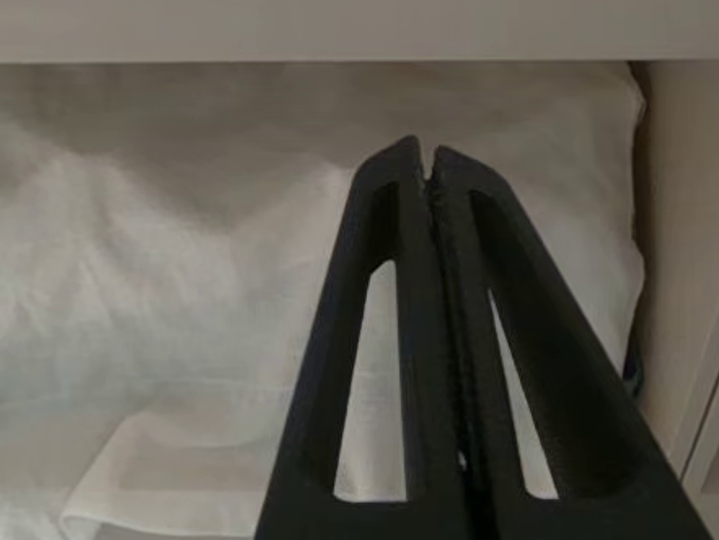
Prompt: please estimate depth for point (113, 500)
Response: Approximately 31.4 inches.

Prompt: please estimate depth for point (0, 390)
Response: Approximately 32.3 inches.

Prompt: please estimate depth for point (2, 20)
Response: Approximately 19.8 inches.

Prompt: please estimate depth for point (240, 253)
Response: Approximately 29.5 inches.

